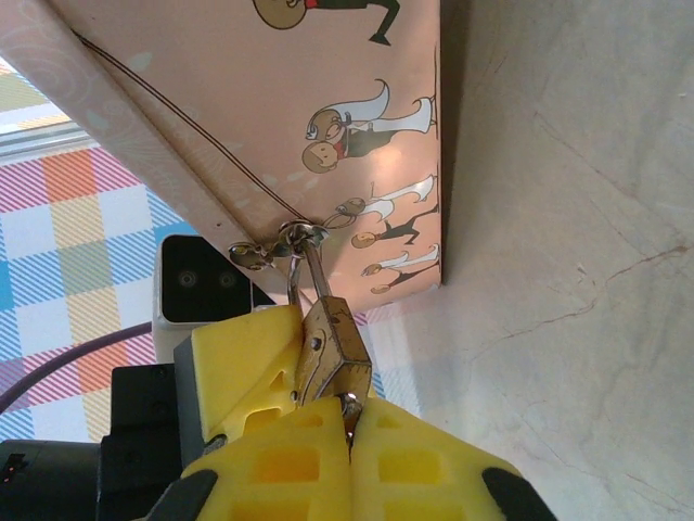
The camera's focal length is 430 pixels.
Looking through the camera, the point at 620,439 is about 4.8in away.
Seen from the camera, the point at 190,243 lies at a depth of 7.9in.
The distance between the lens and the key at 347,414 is 3.2in.
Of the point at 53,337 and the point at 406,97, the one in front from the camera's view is the point at 406,97.
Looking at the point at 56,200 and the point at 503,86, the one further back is the point at 56,200.
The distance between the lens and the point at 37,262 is 29.8in.
